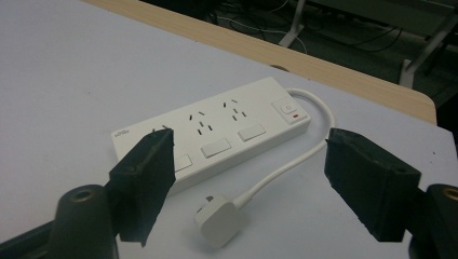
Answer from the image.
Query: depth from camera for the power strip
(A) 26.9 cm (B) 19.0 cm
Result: (A) 26.9 cm
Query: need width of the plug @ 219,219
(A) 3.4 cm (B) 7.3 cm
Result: (A) 3.4 cm
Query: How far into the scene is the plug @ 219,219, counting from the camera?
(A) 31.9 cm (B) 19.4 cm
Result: (B) 19.4 cm
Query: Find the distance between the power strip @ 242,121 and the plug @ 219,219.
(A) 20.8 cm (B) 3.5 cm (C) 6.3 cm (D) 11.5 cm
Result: (D) 11.5 cm
